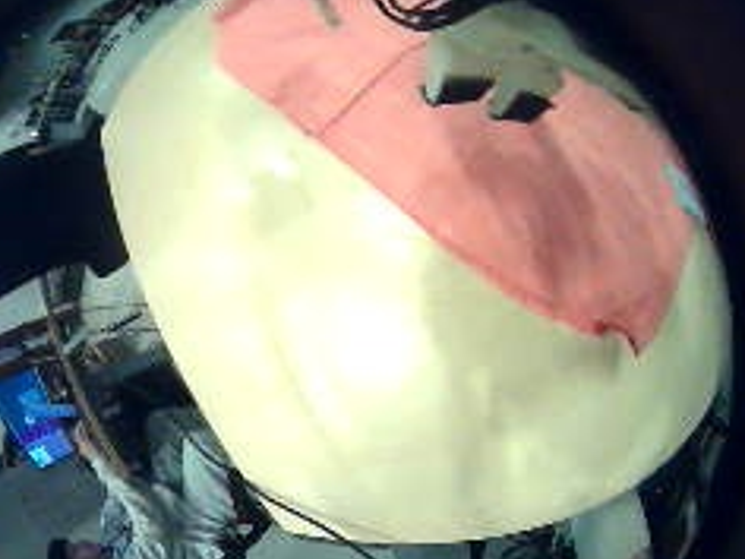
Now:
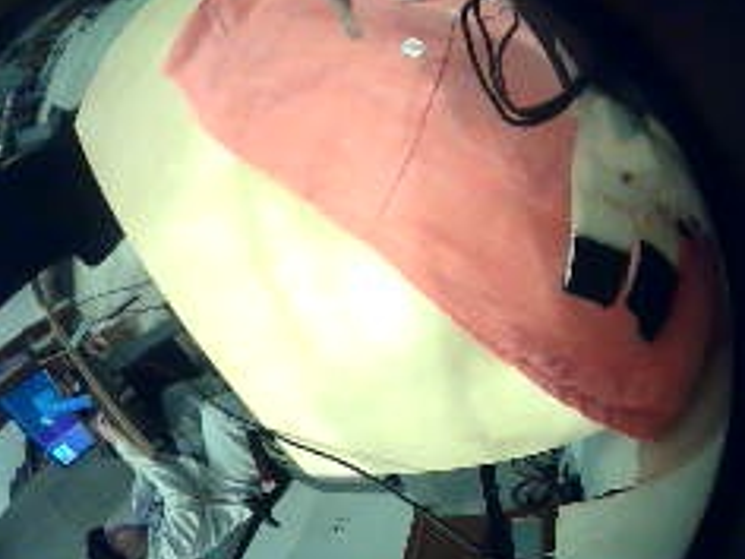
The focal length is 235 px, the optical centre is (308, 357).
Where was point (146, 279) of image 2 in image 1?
[146, 303]
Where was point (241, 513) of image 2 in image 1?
[211, 552]
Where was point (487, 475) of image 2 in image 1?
[477, 549]
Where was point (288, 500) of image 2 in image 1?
[263, 546]
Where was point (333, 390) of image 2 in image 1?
[321, 451]
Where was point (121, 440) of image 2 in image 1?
[98, 457]
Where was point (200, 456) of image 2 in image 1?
[176, 487]
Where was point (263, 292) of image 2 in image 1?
[257, 337]
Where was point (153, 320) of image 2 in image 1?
[151, 342]
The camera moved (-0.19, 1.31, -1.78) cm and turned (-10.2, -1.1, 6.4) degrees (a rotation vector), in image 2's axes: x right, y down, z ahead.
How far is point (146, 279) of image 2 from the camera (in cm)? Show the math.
Match in image 1: (146, 303)
Lens distortion: too large to triangulate
Depth by eye ~ 141.1 cm
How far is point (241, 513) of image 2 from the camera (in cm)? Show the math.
Match in image 1: (211, 552)
Lens distortion: too large to triangulate
Depth by eye ~ 99.9 cm
